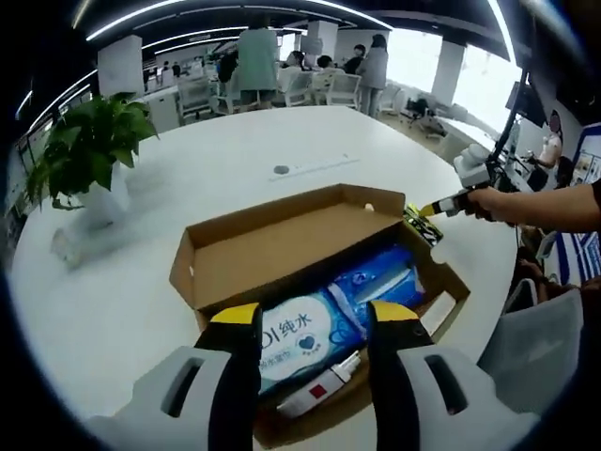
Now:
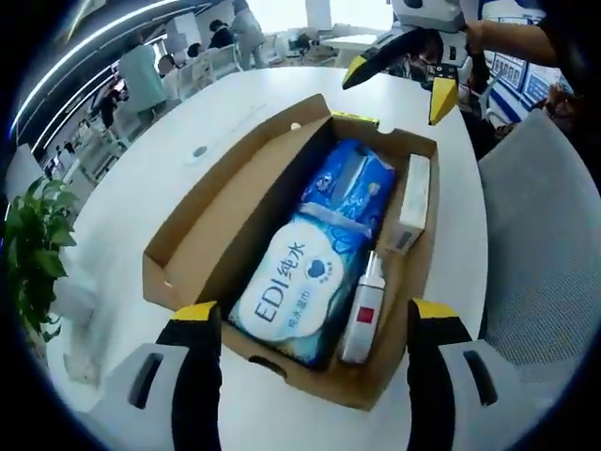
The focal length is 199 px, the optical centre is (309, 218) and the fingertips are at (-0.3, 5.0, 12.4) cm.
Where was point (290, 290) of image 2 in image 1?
[278, 344]
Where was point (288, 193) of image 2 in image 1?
[328, 267]
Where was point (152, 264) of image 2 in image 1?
[188, 242]
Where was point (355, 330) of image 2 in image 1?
[302, 396]
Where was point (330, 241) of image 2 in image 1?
[331, 328]
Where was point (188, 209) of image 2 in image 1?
[247, 219]
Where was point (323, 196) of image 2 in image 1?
[351, 290]
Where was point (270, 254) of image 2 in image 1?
[282, 309]
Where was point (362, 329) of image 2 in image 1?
[308, 398]
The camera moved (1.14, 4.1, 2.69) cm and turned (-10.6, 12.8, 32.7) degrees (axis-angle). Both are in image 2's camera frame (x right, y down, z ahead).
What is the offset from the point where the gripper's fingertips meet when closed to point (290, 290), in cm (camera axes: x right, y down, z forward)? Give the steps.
Same point in image 1: (278, 344)
Lens distortion: too large to triangulate
Estimated depth: about 15.5 cm
Right of the camera: about -1.5 cm
Down from the camera: about 5.9 cm
Offset = (right, down, depth) - fingertips = (-1.5, 5.9, 15.5) - (-0.3, 5.0, 12.4) = (-1.2, 0.9, 3.1) cm
Between the fingers? no
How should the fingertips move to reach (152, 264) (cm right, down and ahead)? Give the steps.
Same point in image 1: (188, 242)
Lens distortion: too large to triangulate
Estimated depth: about 19.2 cm
Right of the camera: about -20.2 cm
Down from the camera: about 6.0 cm
Offset = (right, down, depth) - fingertips = (-20.2, 6.0, 19.2) - (-0.3, 5.0, 12.4) = (-19.9, 1.0, 6.8) cm
Between the fingers? no
